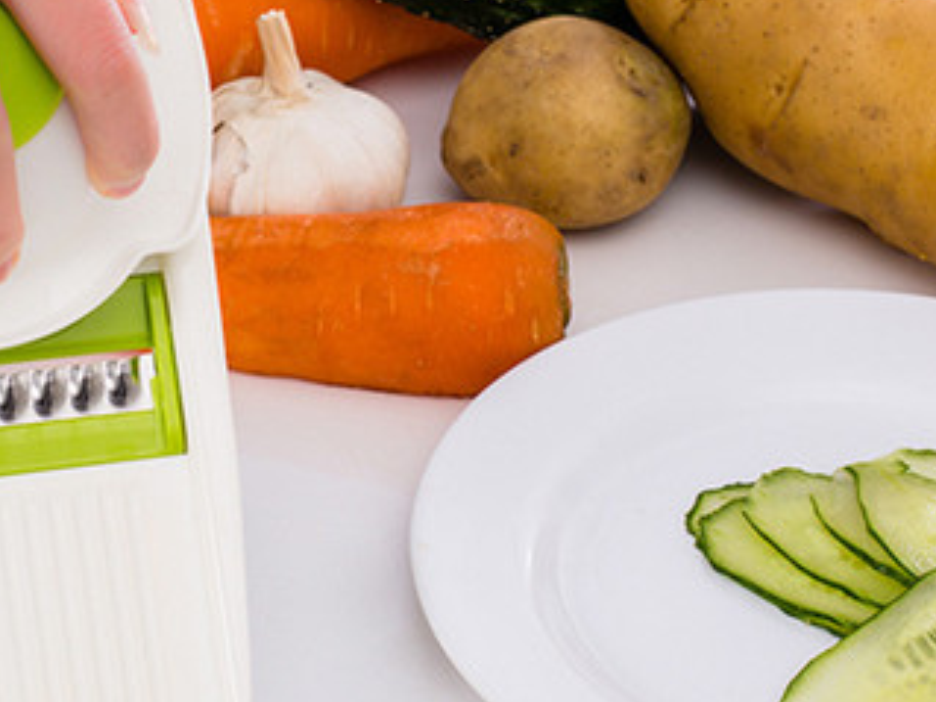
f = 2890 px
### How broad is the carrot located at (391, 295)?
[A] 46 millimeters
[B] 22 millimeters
A

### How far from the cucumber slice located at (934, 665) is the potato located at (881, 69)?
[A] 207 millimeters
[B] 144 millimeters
A

